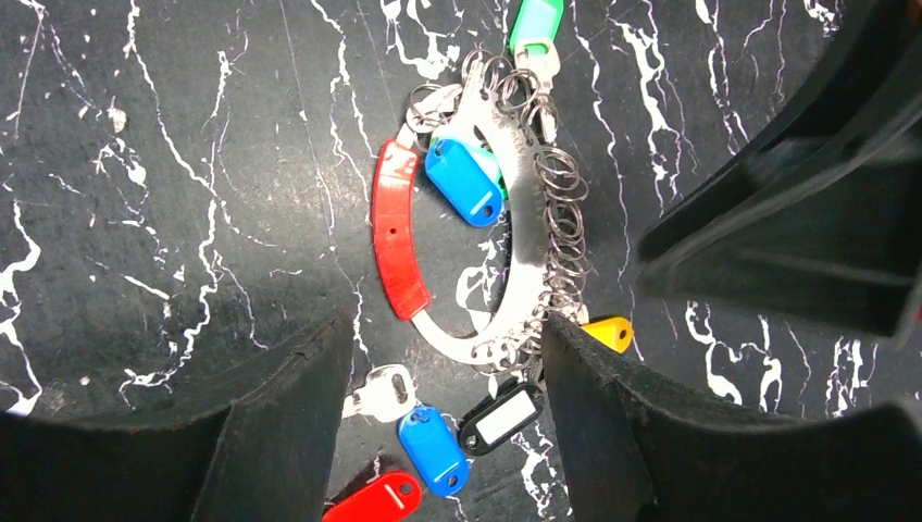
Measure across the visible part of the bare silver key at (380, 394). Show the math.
Real size ≈ 2.6 cm
Edges: (380, 365), (380, 422)
Size in the image = 422 - 365 = 57 px
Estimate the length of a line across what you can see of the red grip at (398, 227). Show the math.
Real size ≈ 8.4 cm
Edges: (392, 138), (405, 321)
Size in the image = sqrt((405 - 392)^2 + (321 - 138)^2) = 183 px
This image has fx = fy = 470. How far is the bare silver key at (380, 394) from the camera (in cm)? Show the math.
Depth = focal length * real size / size in the image = 470 * 2.6 / 57 = 21.4 cm
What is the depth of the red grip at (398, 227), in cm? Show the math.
Depth = focal length * real size / size in the image = 470 * 8.4 / 183 = 21.6 cm
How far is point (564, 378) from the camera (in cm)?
11.6
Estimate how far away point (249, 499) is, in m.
0.074
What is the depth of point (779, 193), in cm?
14.6
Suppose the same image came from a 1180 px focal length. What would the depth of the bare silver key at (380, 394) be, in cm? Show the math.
Depth = focal length * real size / size in the image = 1180 * 2.6 / 57 = 53.8 cm
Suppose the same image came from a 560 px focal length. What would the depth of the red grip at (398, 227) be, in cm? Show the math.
Depth = focal length * real size / size in the image = 560 * 8.4 / 183 = 25.7 cm
